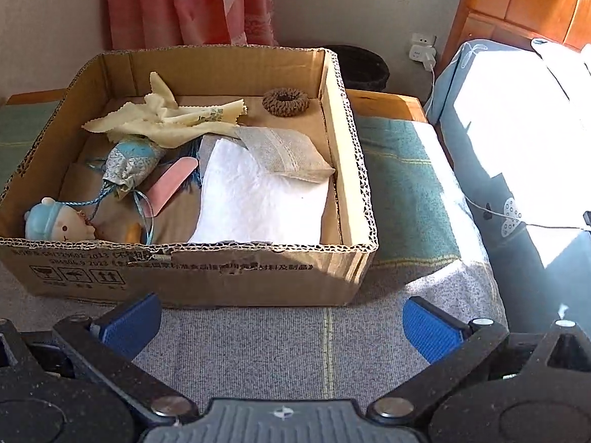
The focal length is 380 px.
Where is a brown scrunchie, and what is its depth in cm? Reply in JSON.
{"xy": [286, 99], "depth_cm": 38.4}
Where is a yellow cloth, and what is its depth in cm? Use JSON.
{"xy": [163, 118], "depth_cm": 32.0}
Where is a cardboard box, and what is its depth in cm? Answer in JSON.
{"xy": [178, 268], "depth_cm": 20.8}
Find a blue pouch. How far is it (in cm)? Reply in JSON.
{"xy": [132, 162], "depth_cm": 28.2}
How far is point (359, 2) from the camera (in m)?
1.043
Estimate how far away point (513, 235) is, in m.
0.661
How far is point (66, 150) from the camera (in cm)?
29.8
